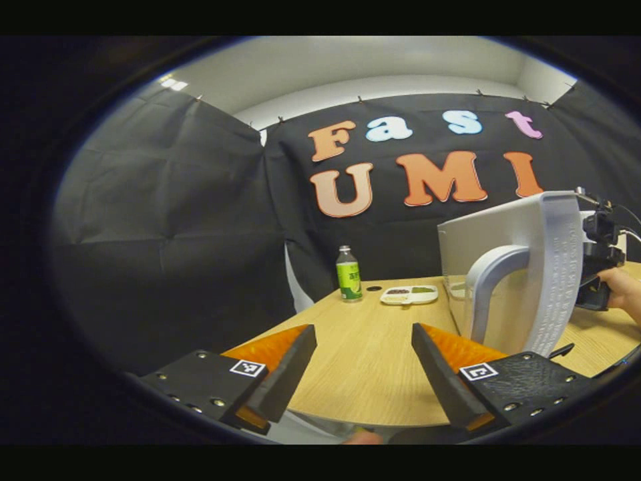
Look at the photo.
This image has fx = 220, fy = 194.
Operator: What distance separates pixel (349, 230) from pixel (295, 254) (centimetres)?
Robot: My estimate is 35.4 cm.
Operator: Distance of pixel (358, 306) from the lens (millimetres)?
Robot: 577 mm.
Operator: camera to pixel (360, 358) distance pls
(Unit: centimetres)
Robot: Roughly 29.4 cm from the viewpoint.
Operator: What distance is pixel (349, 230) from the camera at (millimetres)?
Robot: 1058 mm or so.
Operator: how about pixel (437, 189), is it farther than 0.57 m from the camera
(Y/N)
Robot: Y
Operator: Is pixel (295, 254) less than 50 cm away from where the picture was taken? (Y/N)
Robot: N
